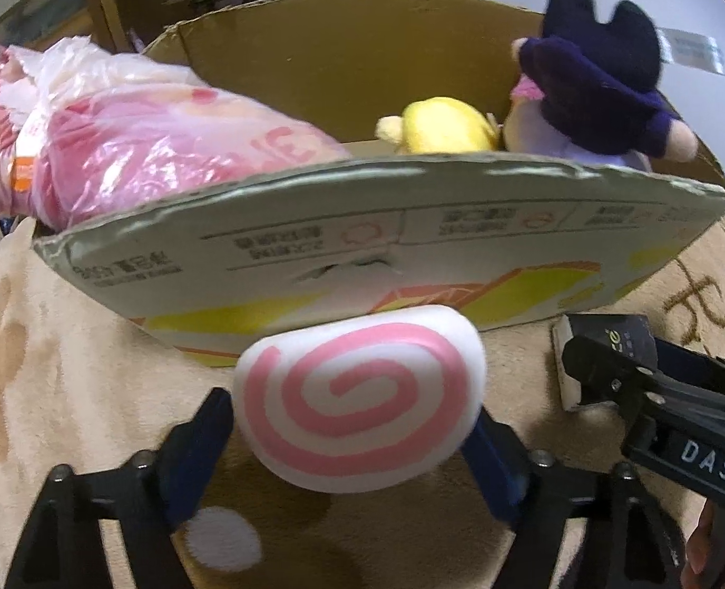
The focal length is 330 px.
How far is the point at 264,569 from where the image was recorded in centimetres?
9.7

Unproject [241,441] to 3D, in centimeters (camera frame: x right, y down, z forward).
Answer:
(-5.2, 6.4, 12.4)

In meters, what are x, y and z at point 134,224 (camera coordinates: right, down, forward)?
(-0.038, -0.012, 0.044)

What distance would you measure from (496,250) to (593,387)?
88mm

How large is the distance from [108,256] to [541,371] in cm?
17.1

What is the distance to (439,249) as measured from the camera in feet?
0.225

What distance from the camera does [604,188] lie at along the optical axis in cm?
5.4

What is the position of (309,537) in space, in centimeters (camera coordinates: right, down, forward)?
(-2.0, 10.1, 10.6)

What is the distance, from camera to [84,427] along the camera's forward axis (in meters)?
0.114

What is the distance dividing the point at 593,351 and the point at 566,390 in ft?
0.090

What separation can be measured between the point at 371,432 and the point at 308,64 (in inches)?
6.94

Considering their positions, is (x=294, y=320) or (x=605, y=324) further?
(x=605, y=324)

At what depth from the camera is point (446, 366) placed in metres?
0.089

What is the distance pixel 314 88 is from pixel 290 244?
149 millimetres

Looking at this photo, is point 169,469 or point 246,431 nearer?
point 169,469

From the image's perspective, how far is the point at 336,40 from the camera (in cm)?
13.2

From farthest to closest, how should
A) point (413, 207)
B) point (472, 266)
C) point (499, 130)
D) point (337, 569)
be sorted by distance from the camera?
point (499, 130)
point (337, 569)
point (472, 266)
point (413, 207)

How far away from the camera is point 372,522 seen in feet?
0.361

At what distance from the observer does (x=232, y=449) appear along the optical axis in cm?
12.2

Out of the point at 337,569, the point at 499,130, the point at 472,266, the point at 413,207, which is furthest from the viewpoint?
the point at 499,130

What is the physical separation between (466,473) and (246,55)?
0.229 metres

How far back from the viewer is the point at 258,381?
9.2cm

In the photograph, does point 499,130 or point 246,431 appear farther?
point 499,130
